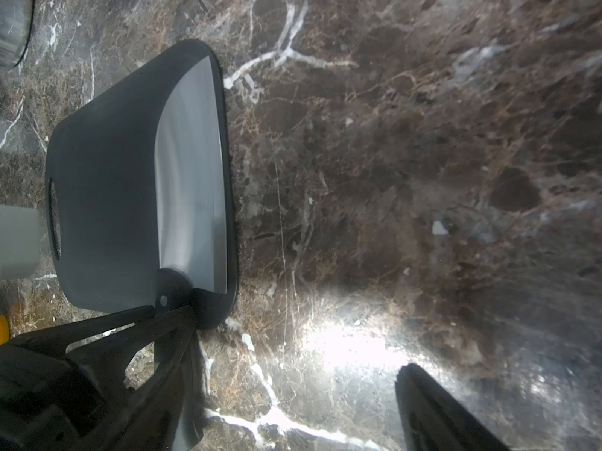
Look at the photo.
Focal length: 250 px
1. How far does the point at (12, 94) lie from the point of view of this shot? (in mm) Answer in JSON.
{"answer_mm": 313}
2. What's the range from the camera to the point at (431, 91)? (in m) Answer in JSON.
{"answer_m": 0.114}
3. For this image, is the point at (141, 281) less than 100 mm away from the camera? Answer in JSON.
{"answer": false}
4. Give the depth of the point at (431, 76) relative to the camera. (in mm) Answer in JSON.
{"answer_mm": 113}
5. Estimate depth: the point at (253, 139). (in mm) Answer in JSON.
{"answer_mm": 154}
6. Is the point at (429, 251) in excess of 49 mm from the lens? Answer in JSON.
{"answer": true}
